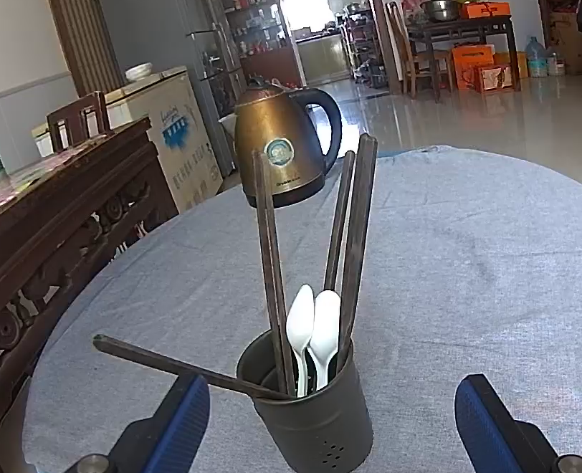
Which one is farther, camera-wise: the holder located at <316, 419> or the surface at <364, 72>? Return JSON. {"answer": "surface at <364, 72>"}
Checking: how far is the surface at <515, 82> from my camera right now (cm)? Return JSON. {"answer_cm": 386.1}
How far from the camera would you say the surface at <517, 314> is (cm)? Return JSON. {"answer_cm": 39.9}
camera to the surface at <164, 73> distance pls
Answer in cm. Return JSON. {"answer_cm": 234.3}
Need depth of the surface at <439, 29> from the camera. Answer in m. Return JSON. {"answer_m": 3.649}
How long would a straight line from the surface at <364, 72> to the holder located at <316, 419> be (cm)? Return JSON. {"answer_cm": 513.5}
